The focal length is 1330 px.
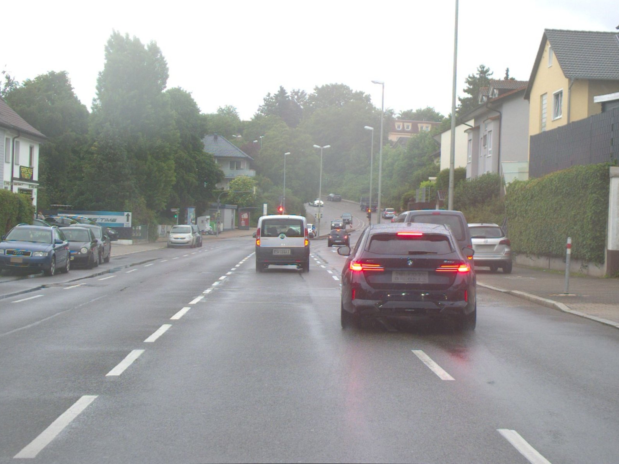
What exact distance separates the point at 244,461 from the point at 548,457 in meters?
2.01

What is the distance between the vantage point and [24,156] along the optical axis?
7789cm

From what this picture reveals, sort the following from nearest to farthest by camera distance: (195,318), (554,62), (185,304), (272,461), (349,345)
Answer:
(272,461) < (349,345) < (195,318) < (185,304) < (554,62)

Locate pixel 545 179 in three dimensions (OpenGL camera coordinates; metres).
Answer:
(8.24, 1.82, -46.32)

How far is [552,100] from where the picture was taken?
71.9 meters

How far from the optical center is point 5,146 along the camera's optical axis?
73.8 meters

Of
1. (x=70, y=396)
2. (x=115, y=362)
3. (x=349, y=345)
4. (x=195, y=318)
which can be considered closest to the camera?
(x=70, y=396)

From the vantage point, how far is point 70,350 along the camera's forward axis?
15512mm

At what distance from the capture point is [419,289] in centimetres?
1750

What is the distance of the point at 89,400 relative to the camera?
11.4 metres

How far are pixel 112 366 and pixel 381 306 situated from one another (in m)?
4.79

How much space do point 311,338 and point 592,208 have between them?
21.6 meters

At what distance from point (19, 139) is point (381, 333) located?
6244cm

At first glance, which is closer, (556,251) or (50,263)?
(50,263)

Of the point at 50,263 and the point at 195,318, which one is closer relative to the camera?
the point at 195,318

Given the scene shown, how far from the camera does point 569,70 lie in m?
67.1

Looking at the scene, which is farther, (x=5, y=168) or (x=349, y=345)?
(x=5, y=168)

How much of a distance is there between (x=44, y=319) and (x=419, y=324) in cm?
632

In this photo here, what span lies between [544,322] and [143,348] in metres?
8.03

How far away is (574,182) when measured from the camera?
39480 mm

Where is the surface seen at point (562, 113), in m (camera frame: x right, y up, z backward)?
(13.13, 6.13, -68.89)

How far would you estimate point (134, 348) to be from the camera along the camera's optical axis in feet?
51.7

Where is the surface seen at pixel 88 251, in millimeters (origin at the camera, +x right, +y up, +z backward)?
(-7342, -657, -43951)
